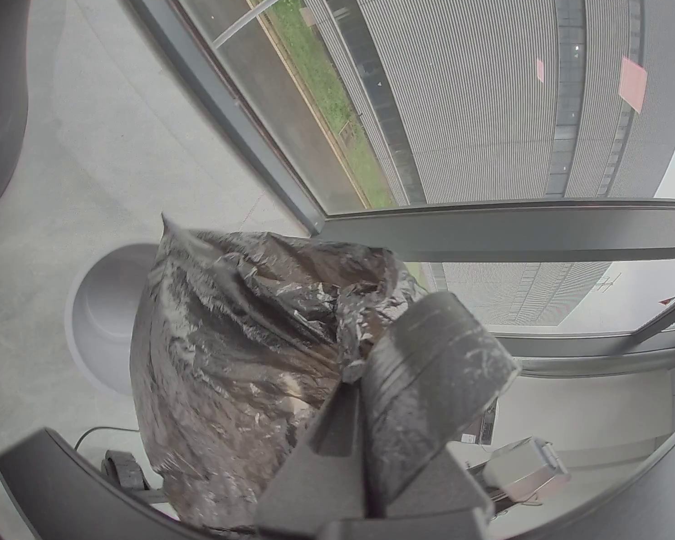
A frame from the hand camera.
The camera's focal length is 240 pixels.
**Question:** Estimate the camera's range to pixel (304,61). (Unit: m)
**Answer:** 0.400 m.

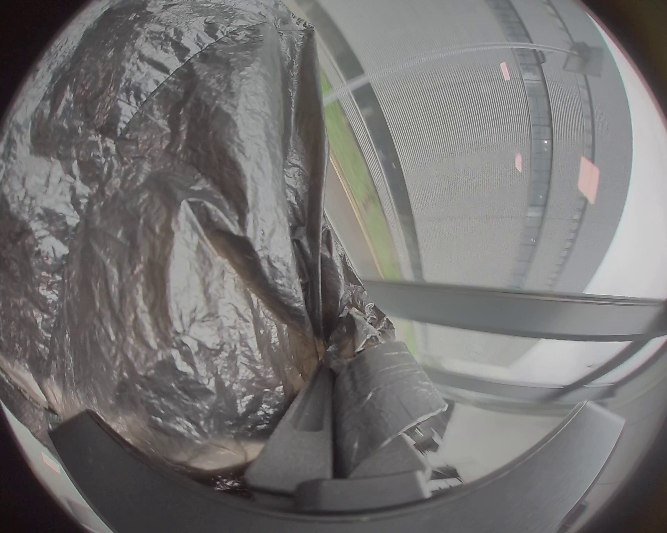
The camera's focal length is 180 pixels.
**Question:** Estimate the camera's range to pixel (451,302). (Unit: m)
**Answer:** 0.656 m.

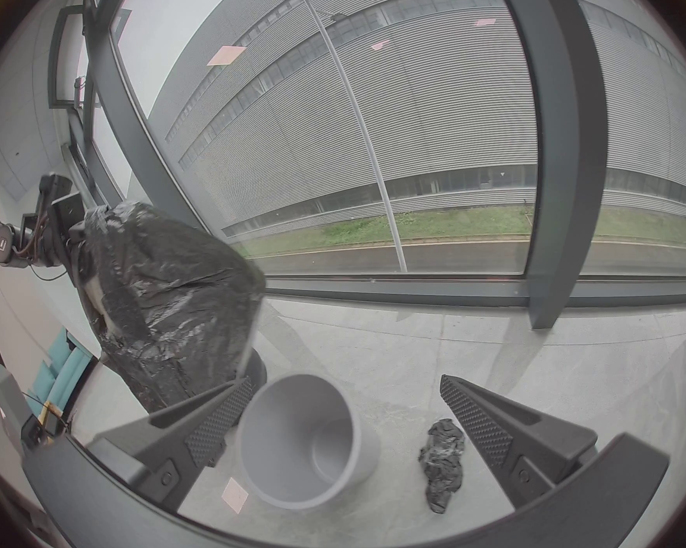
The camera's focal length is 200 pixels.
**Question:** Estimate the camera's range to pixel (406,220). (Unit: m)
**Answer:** 0.560 m.

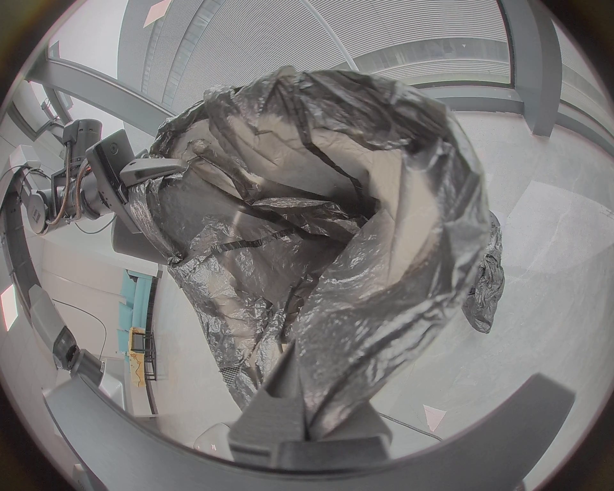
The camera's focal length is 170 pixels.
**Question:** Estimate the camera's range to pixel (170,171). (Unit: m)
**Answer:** 0.113 m.

